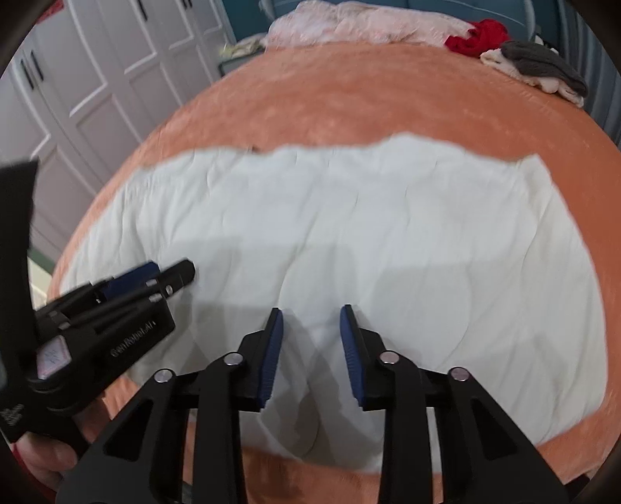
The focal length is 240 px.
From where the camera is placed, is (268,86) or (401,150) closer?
(401,150)

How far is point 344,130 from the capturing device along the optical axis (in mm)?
314

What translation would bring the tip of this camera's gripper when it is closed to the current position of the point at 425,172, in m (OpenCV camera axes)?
(0.111, -0.115, 0.076)

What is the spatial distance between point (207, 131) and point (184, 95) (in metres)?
1.24

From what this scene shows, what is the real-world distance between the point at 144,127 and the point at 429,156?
4.703 ft

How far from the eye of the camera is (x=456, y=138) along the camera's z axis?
268mm

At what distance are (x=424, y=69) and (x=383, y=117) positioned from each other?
370 mm

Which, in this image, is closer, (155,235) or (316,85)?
(155,235)

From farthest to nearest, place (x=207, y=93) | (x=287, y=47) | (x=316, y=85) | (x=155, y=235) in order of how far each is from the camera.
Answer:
(x=287, y=47) → (x=207, y=93) → (x=316, y=85) → (x=155, y=235)

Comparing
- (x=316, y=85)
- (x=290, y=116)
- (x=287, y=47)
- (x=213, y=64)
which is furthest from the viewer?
(x=213, y=64)

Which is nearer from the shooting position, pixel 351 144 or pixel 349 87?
pixel 351 144

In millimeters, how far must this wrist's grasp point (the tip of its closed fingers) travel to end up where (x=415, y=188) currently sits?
150

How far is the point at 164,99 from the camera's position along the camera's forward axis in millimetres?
1030

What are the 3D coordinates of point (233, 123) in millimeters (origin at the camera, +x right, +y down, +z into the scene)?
(-152, -256, 410)

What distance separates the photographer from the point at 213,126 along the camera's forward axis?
42.9 centimetres

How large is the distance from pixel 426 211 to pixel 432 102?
317 millimetres

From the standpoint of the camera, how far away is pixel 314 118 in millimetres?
353

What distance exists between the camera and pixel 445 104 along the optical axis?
0.33 meters

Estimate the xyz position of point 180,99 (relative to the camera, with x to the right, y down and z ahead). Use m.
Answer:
(-0.839, -0.986, 1.144)

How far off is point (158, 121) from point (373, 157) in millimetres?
1434

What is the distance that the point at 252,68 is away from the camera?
2.396 feet

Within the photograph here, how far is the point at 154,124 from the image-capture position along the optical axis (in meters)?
1.03

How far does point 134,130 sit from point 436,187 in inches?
56.21

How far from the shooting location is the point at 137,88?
821mm

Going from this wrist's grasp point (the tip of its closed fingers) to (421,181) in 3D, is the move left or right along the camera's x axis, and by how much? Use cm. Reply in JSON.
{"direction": "right", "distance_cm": 10.2}

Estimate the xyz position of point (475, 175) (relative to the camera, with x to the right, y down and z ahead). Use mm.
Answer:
(164, -77, 189)
